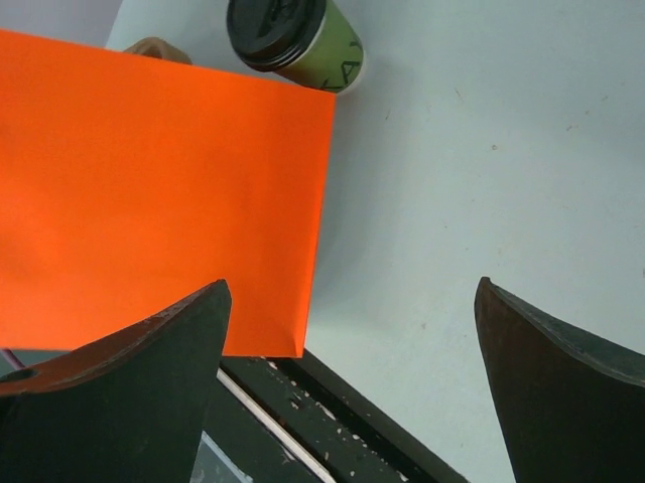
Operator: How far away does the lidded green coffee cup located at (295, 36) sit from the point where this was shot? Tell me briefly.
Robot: It's 32.4 cm away.
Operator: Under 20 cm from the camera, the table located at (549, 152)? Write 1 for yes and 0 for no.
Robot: 0
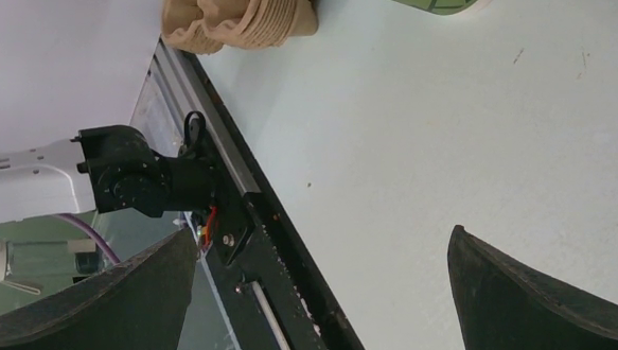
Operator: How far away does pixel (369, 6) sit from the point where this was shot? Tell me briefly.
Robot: It's 38.5 cm away.
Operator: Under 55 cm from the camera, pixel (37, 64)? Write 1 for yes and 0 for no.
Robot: 0
